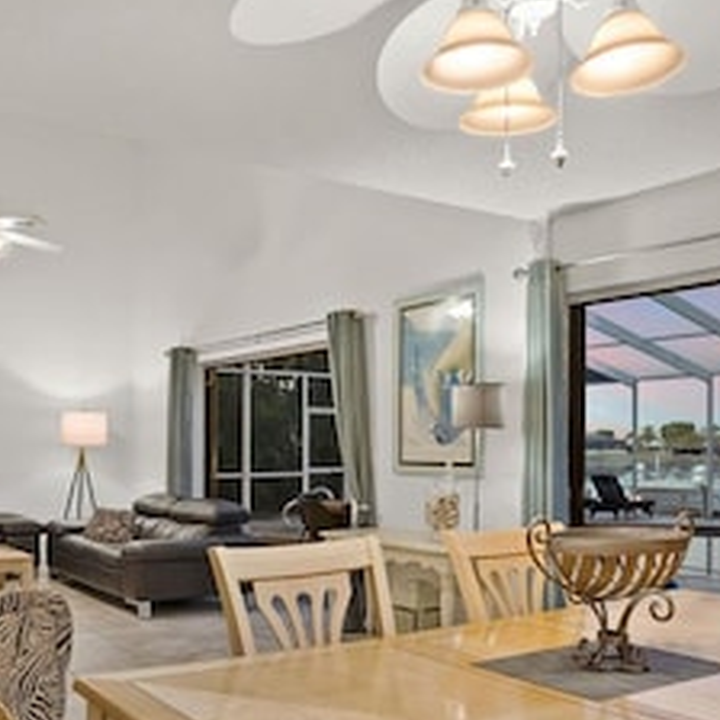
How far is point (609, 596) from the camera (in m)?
1.724
